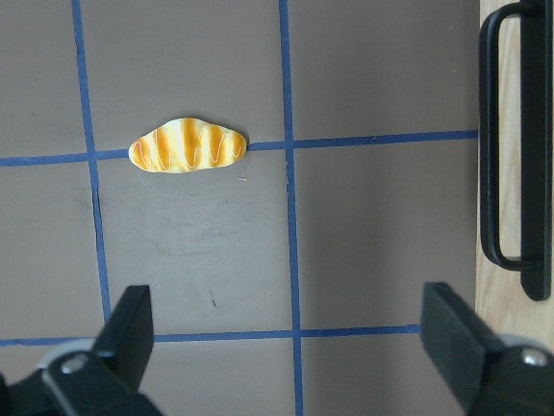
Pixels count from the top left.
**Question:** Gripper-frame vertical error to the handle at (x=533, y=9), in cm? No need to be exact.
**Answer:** Go 12 centimeters up.

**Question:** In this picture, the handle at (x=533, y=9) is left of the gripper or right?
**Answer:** Pretty sure it's right.

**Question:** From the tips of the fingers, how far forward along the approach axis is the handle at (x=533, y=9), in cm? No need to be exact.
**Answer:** Still 18 centimeters.

